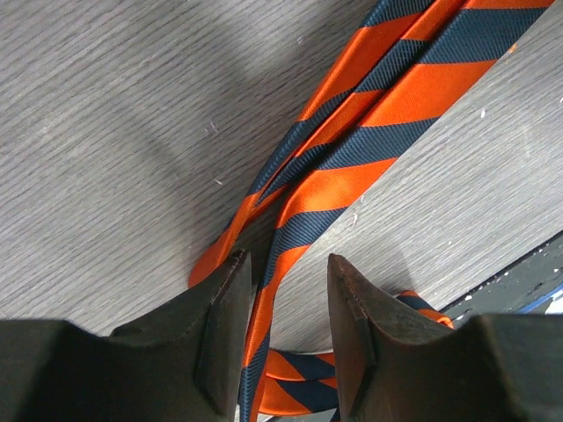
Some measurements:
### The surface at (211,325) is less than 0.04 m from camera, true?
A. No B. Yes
A.

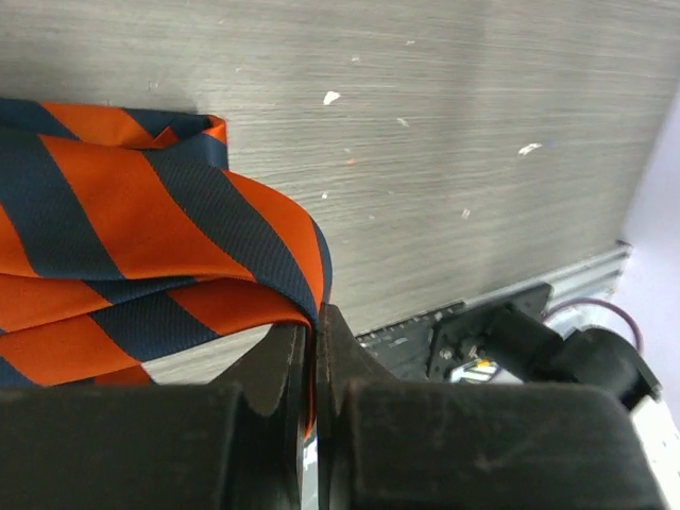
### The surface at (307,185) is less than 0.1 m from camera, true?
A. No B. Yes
A.

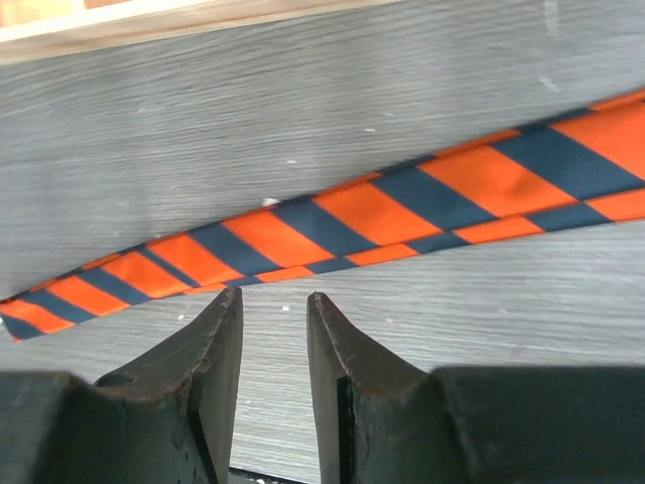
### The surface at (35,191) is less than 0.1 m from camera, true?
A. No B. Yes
A.

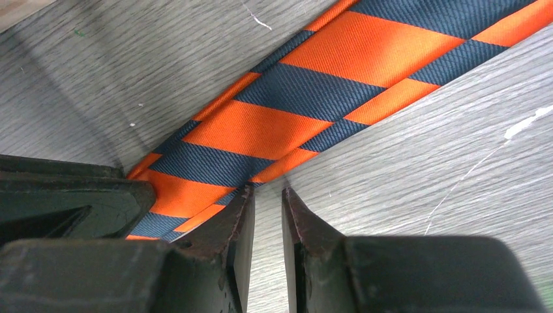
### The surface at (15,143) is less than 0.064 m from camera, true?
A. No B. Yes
A.

